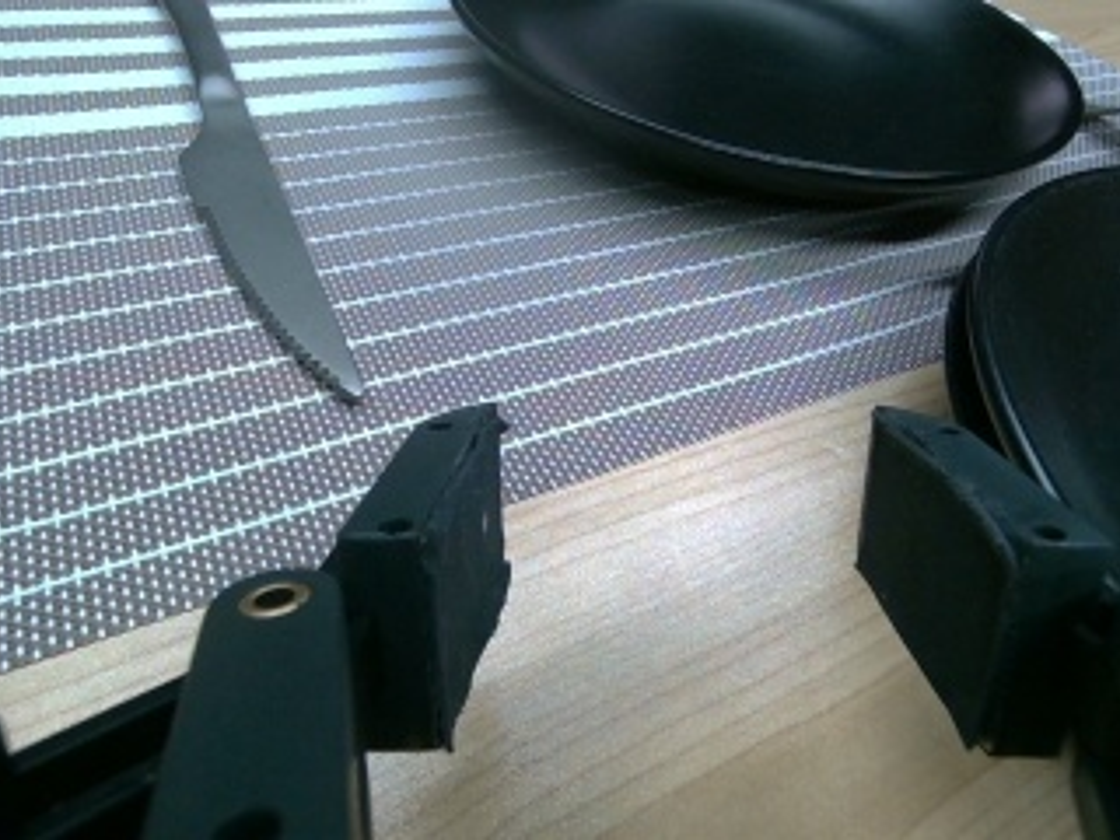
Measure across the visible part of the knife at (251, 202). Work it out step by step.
Actual size ≈ 2.0 cm
Edges: (205, 222), (283, 190)
Size in pixels = √((283 − 205)² + (222 − 190)²) = 84 px
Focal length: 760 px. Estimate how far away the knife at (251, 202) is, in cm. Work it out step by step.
Depth = focal length × actual size / size in pixels = 760 × 2.0 / 84 = 18.1 cm
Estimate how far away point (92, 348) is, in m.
0.15
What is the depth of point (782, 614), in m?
0.13
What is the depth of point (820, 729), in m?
0.12
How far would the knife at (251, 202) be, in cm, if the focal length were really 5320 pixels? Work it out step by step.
Depth = focal length × actual size / size in pixels = 5320 × 2.0 / 84 = 126.7 cm
